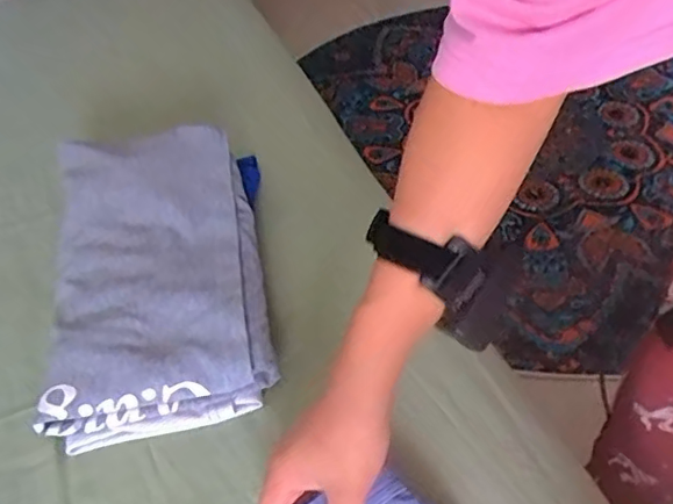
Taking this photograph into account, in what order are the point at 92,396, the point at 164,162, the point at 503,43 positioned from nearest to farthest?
1. the point at 503,43
2. the point at 92,396
3. the point at 164,162

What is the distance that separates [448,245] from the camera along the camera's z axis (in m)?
0.366

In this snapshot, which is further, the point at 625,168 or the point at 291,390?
the point at 625,168

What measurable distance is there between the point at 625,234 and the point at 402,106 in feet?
1.855

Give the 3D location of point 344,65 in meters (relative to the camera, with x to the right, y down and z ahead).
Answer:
(0.020, -0.458, 1.593)

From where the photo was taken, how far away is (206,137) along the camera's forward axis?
597 millimetres

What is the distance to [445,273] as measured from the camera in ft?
1.210

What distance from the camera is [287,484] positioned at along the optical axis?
0.382 metres

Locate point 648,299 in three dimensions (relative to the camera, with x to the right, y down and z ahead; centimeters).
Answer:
(52.9, 8.0, 109.5)

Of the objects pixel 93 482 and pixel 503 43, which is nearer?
pixel 503 43

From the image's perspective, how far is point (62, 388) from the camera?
44.7 cm

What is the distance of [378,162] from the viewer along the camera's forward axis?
1.348 meters

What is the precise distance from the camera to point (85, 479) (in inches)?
18.14

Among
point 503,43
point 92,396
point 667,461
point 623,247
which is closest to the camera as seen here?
point 503,43

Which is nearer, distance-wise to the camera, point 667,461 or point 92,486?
point 92,486

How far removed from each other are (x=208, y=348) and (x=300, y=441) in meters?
0.122

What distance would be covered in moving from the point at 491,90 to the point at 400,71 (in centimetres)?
134.3

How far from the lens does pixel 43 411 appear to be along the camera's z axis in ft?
1.453

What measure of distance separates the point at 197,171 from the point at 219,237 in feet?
0.250

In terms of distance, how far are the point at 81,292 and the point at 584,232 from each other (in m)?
0.984

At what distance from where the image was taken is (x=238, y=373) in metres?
0.457

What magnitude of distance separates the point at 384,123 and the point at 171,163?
3.058 ft

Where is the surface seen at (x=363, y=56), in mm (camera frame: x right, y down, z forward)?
(67, -491, 1627)
